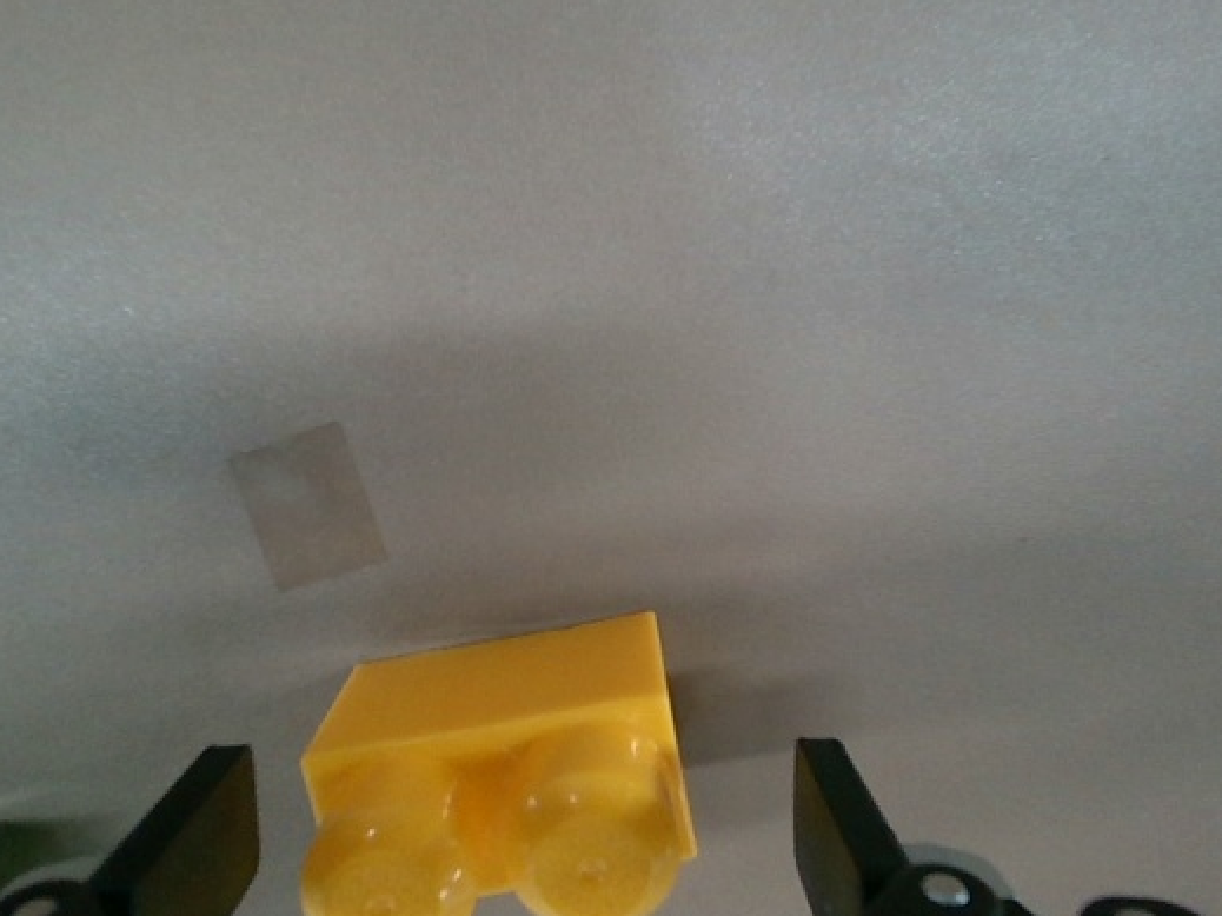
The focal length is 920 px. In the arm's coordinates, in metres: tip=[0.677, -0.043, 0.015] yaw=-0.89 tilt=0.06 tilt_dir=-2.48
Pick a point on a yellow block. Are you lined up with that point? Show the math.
Yellow block: pixel (497, 785)
Spot straight below the gripper: (529, 760)
Offset right in the image ≈ -0.005 m
Offset up in the image ≈ 0.002 m
Image right, in the arm's axes = (cos(yaw), sin(yaw)) = (cos(-0.89), sin(-0.89)) = (0.629, -0.777)
Image up, in the arm's axes = (-sin(yaw), cos(yaw)) = (0.777, 0.629)
Move = offset right · image right + offset up · image up = -0.005 · (0.629, -0.777) + 0.002 · (0.777, 0.629) = (-0.002, 0.005) m
New position = tip + move = (0.677, -0.043) + (-0.002, 0.005) = (0.675, -0.038) m
Distance to move = √((-0.002)² + 0.005²) = 0.005 m
Lined up (within 0.02 m)? 0.005 < 0.02, so yes
